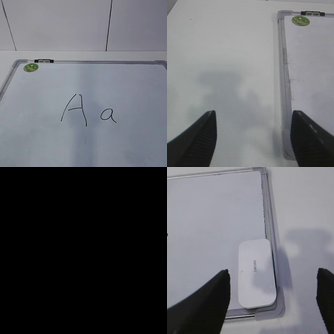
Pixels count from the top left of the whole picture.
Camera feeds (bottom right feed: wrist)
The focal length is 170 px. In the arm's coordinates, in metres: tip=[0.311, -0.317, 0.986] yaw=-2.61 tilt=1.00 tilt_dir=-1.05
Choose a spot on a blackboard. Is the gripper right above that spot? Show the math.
Blackboard: pixel (214, 208)
Going straight down, the gripper lands at: (268, 323)
Error right in the picture ≈ -0.140 m
Error up in the picture ≈ 0.277 m
Picture right, in the arm's axes = (cos(yaw), sin(yaw)) = (cos(-2.61), sin(-2.61)) = (-0.862, -0.507)
Picture up, in the arm's axes = (-sin(yaw), cos(yaw)) = (0.507, -0.862)
Move = error right · picture right + error up · picture up = -0.140 · (-0.862, -0.507) + 0.277 · (0.507, -0.862) = (0.261, -0.168) m
New position = tip + move = (0.311, -0.317) + (0.261, -0.168) = (0.572, -0.485) m
Distance to move = √(0.261² + (-0.168)²) = 0.310 m
Lined up (within 0.02 m)? 0.310 ≥ 0.02, so no
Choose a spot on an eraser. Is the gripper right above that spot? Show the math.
Eraser: pixel (256, 273)
Going straight down, the gripper lands at: (268, 323)
Error right in the picture ≈ -0.020 m
Error up in the picture ≈ 0.072 m
Picture right, in the arm's axes = (cos(yaw), sin(yaw)) = (cos(-2.61), sin(-2.61)) = (-0.862, -0.507)
Picture up, in the arm's axes = (-sin(yaw), cos(yaw)) = (0.507, -0.862)
Move = error right · picture right + error up · picture up = -0.020 · (-0.862, -0.507) + 0.072 · (0.507, -0.862) = (0.054, -0.052) m
New position = tip + move = (0.311, -0.317) + (0.054, -0.052) = (0.365, -0.369) m
Distance to move = √(0.054² + (-0.052)²) = 0.075 m
Lined up (within 0.02 m)? 0.075 ≥ 0.02, so no
